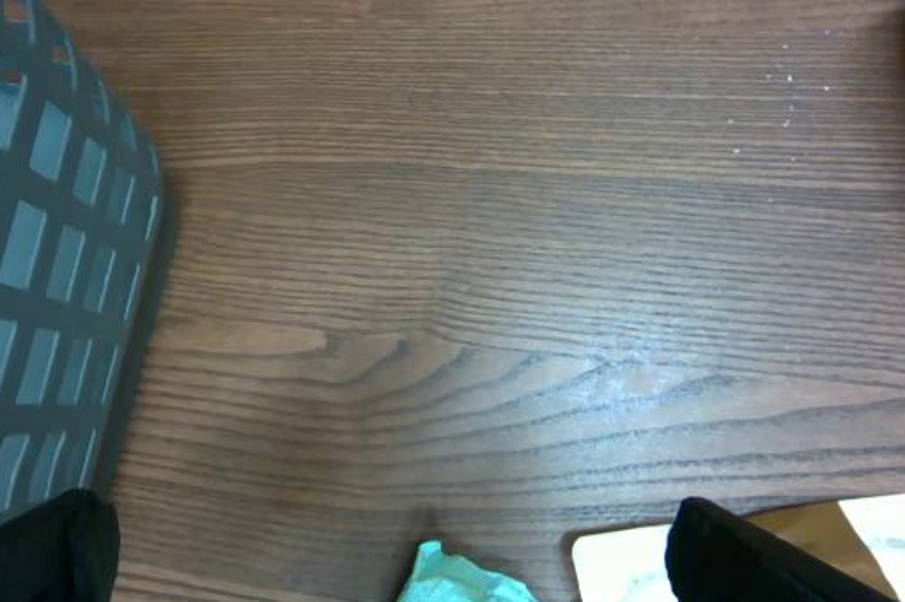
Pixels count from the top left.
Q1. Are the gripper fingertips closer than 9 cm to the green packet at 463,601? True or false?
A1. False.

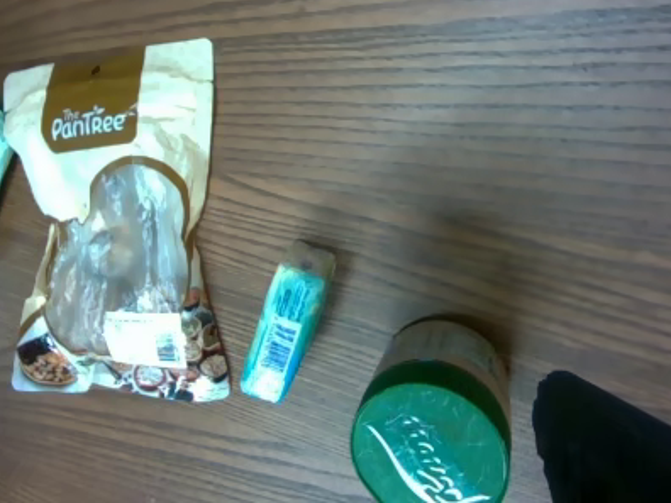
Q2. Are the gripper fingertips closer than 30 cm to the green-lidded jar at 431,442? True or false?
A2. True.

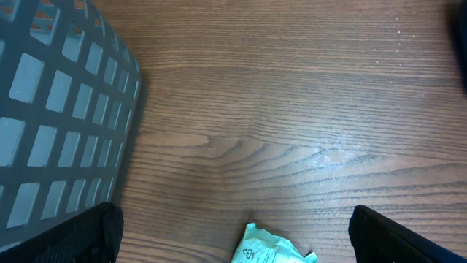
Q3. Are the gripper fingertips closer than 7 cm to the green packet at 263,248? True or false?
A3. False.

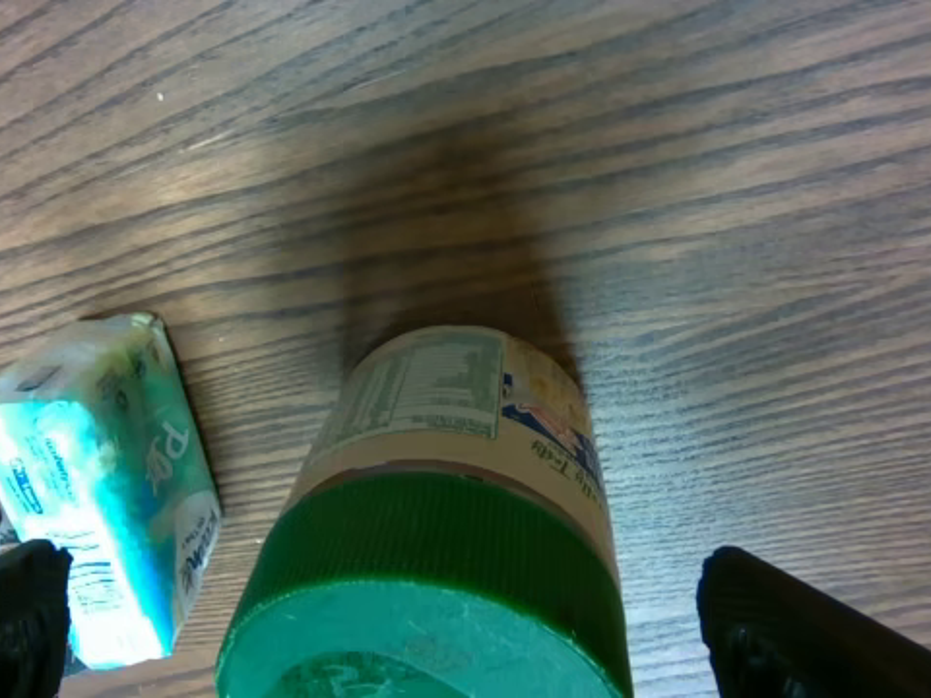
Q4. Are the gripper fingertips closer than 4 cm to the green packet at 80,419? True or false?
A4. False.

